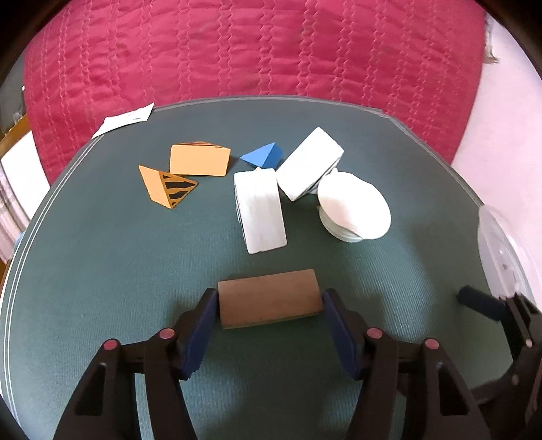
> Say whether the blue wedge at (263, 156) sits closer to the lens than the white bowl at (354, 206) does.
no
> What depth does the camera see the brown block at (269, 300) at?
0.111 metres, roughly.
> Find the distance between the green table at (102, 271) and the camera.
Looks like 0.125 metres.
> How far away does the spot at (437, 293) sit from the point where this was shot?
That's 0.135 metres.
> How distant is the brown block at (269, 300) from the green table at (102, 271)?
Best guess: 0.137 metres.
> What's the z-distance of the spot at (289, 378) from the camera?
It's about 0.098 metres away.
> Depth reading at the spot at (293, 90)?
The spot at (293, 90) sits about 0.445 metres away.
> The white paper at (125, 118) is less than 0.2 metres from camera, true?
no
